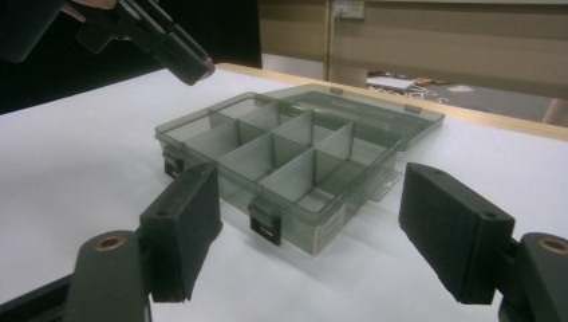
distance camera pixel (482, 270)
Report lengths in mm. Somewhere near 70 millimetres.
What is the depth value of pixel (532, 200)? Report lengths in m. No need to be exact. It's 0.24 metres away.
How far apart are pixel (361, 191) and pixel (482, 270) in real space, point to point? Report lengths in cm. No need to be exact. The distance is about 13 centimetres.
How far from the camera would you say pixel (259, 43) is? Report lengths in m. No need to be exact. Approximately 1.52 metres.
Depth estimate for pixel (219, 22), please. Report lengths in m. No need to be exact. 1.31 metres or so.
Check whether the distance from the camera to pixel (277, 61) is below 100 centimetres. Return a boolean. False
